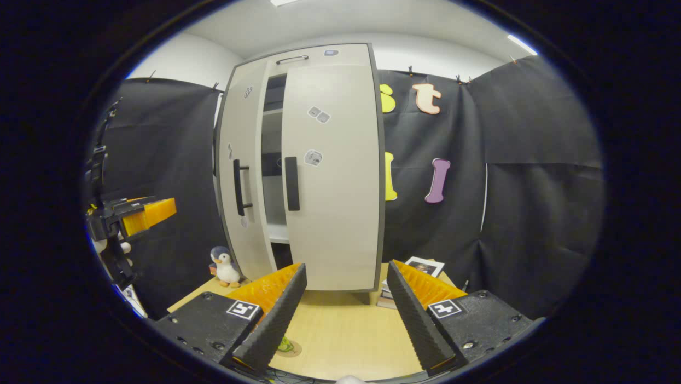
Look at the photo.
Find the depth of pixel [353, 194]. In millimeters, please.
Roughly 452 mm
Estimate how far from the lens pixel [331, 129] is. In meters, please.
Roughly 0.418 m
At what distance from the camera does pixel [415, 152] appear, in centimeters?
Roughly 94.5 cm
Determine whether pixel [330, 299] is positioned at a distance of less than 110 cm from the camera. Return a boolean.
True
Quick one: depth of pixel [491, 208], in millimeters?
Roughly 783 mm
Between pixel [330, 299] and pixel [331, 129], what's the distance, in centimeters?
Roughly 75.6 cm
